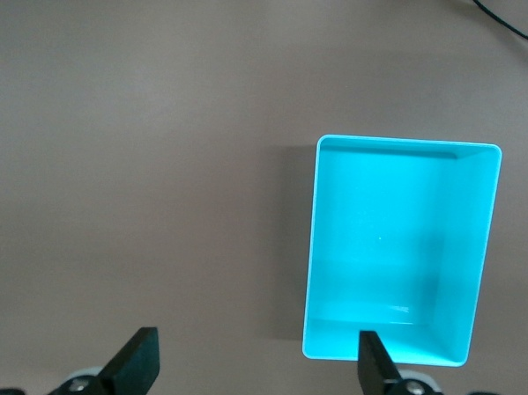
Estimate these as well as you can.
From the viewpoint of this photo, the turquoise bin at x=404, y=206 is 55.2 centimetres away.
With respect to the fingers, the turquoise bin is located on the right.
